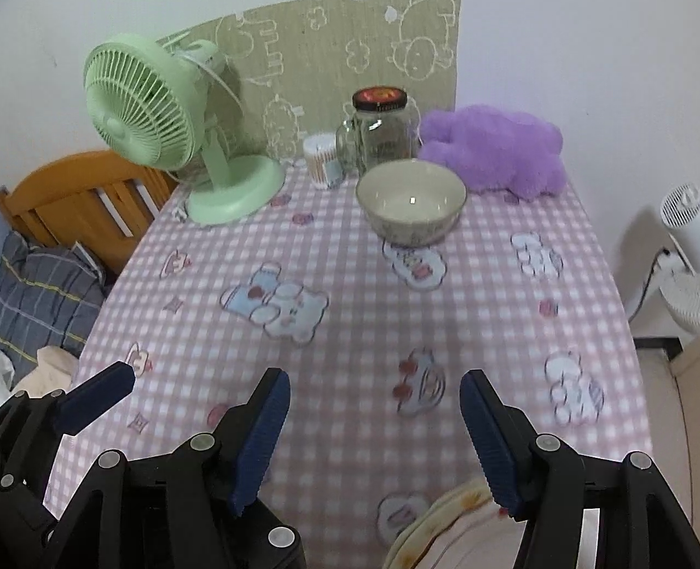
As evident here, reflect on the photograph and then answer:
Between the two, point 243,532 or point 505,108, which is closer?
point 243,532

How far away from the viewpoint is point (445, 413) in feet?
0.912

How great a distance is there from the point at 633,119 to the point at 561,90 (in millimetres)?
157

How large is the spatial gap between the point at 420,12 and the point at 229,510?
52.9 cm

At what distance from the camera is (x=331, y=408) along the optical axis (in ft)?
0.970

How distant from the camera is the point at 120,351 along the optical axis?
0.362 metres

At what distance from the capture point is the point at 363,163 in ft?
1.486

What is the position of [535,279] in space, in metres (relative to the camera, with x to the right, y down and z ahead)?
(0.216, -0.007, 0.353)

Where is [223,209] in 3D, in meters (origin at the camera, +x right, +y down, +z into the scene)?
(-0.194, -0.113, 0.478)

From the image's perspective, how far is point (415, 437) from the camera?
0.881 ft

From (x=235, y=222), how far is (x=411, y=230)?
0.276 m

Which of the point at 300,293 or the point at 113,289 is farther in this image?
the point at 113,289

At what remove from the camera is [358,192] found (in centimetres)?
37.3

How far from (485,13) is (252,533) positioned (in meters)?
0.550

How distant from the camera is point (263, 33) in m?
0.396

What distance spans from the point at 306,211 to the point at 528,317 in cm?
32.5

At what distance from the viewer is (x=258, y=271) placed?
1.352 ft

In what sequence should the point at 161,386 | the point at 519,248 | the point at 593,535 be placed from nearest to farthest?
1. the point at 593,535
2. the point at 161,386
3. the point at 519,248

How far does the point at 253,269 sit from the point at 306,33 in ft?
1.162

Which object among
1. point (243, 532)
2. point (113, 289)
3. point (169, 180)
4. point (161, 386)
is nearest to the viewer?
point (243, 532)

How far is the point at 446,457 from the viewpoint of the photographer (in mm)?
253

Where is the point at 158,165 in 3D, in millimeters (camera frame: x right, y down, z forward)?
(-261, -160, 385)

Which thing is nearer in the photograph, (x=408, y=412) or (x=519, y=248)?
(x=408, y=412)
